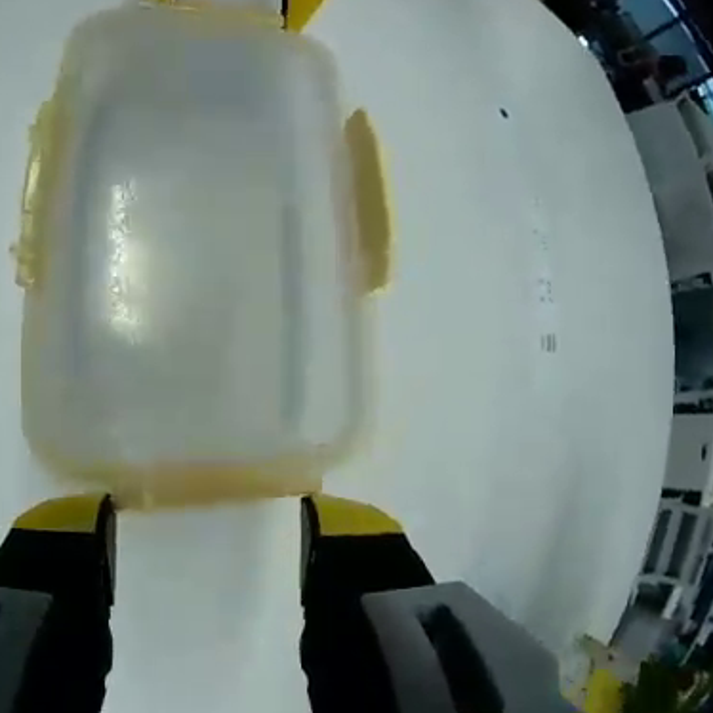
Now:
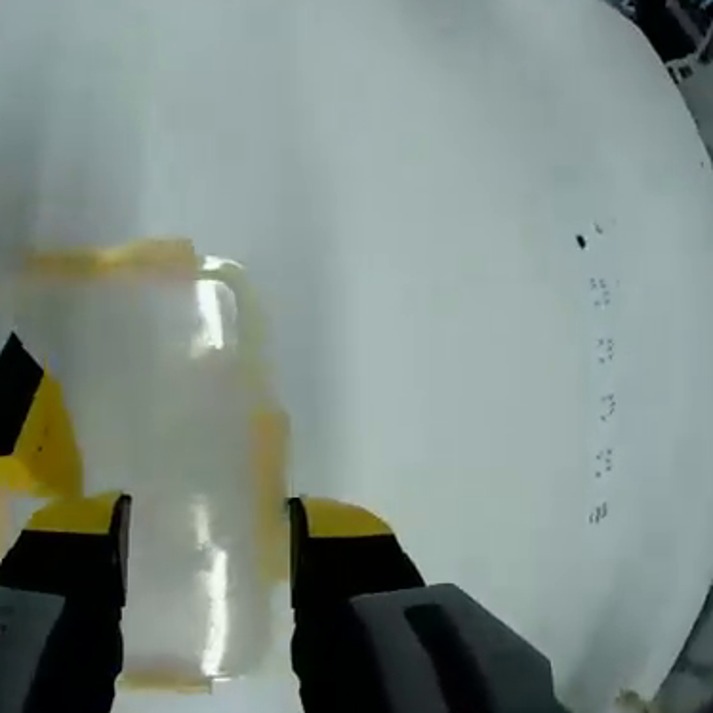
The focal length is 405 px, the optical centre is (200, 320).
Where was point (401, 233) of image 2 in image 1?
[358, 42]
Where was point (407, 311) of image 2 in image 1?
[362, 83]
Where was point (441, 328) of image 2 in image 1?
[391, 104]
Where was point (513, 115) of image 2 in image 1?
[456, 29]
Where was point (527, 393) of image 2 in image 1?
[469, 185]
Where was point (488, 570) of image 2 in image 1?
[462, 349]
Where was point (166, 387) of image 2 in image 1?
[158, 71]
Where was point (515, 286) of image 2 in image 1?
[452, 110]
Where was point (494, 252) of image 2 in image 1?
[433, 83]
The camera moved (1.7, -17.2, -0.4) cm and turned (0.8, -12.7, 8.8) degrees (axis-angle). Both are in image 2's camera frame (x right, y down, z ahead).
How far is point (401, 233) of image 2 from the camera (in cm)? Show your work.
Same point in image 1: (358, 42)
Lens distortion: too large to triangulate
Depth by eye ≈ 20.9 cm
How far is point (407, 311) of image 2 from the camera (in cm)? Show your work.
Same point in image 1: (362, 83)
Lens distortion: too large to triangulate
Depth by eye ≈ 20.3 cm
